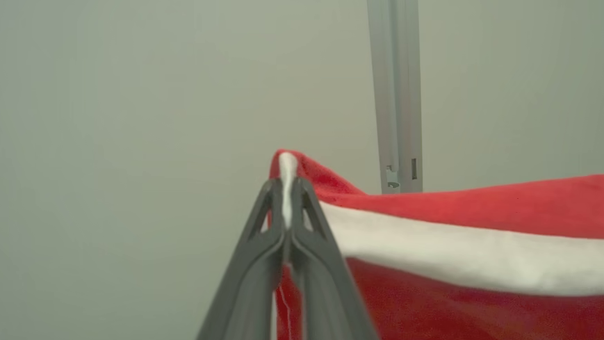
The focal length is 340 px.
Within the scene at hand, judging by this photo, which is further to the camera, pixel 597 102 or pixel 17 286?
pixel 597 102

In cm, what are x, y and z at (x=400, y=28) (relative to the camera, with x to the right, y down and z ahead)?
(12.6, -18.3, 44.9)

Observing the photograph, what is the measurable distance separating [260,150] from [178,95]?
133mm

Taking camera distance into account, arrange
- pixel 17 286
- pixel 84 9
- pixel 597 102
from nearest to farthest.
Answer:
pixel 84 9 < pixel 17 286 < pixel 597 102

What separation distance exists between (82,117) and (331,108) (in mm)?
335

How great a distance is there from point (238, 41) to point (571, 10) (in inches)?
18.40

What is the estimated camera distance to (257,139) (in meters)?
0.471

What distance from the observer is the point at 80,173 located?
0.445m

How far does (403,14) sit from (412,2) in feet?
0.061

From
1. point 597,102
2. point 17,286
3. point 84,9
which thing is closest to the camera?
point 84,9

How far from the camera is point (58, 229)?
461mm

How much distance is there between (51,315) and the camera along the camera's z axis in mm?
493

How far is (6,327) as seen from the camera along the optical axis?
0.487 m

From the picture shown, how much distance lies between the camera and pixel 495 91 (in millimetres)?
509

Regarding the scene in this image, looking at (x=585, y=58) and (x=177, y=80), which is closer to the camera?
(x=177, y=80)

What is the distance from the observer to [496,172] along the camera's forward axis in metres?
0.548

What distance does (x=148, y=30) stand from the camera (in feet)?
1.343

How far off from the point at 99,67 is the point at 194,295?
35.9 centimetres

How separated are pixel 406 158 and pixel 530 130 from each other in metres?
0.199

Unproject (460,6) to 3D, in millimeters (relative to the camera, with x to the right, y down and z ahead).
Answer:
(211, -218, 465)

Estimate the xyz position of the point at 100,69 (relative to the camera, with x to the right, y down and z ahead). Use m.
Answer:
(-0.259, -0.129, 0.414)

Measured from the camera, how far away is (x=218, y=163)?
472 millimetres
